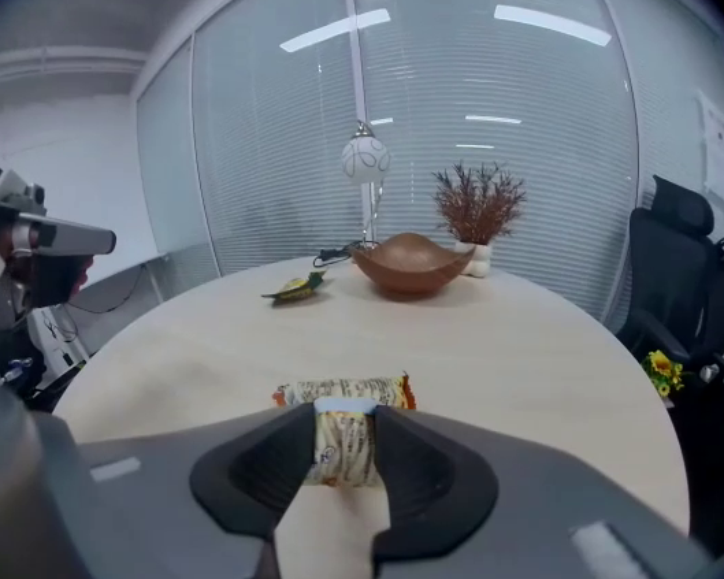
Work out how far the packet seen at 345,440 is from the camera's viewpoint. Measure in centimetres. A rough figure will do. Somewhere near 9 cm.
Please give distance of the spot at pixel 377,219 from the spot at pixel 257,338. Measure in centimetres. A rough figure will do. My estimate is 67 cm.
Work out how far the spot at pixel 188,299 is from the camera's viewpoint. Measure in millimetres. Around 448 mm.
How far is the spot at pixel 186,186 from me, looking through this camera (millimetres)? Roughly 1076 mm from the viewpoint.
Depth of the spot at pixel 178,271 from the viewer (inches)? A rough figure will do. Around 58 in.
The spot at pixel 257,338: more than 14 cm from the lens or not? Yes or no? yes
